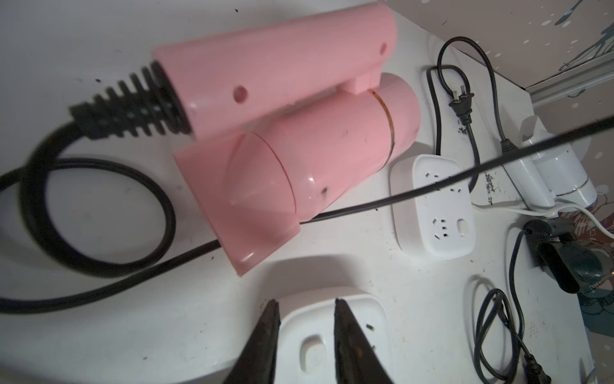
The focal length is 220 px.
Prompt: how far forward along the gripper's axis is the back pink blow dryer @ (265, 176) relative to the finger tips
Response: ~3.3cm

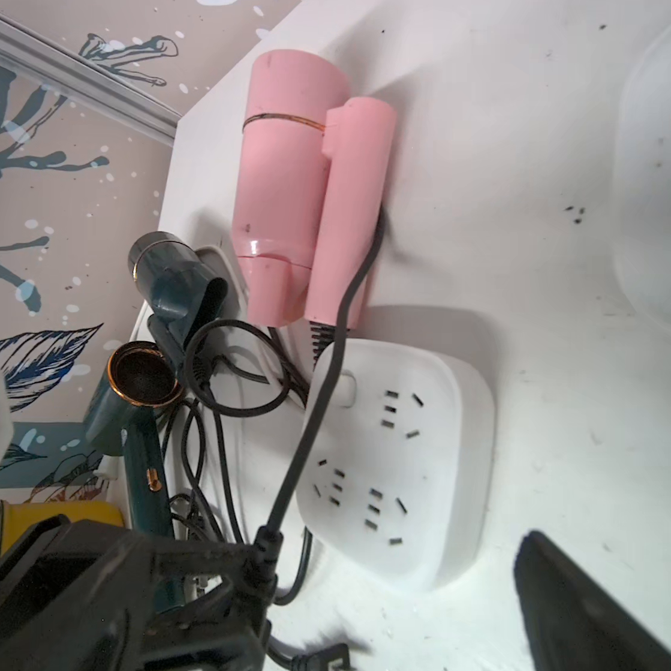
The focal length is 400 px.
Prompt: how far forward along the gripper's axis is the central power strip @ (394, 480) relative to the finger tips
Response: ~6.7cm

